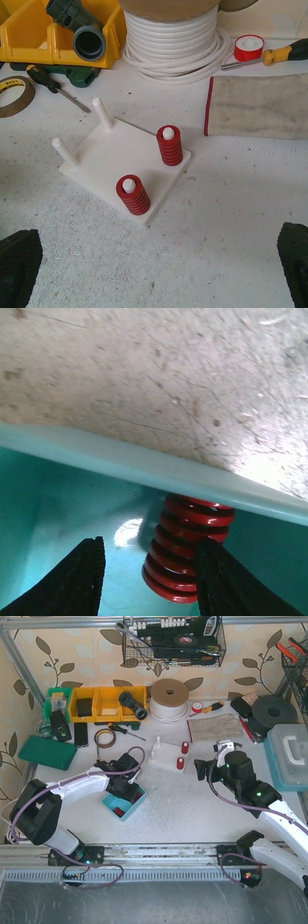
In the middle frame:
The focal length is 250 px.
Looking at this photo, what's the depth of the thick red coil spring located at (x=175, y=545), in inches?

3.8 inches

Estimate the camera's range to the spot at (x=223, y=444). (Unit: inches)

4.8 inches

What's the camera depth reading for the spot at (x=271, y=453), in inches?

5.0 inches

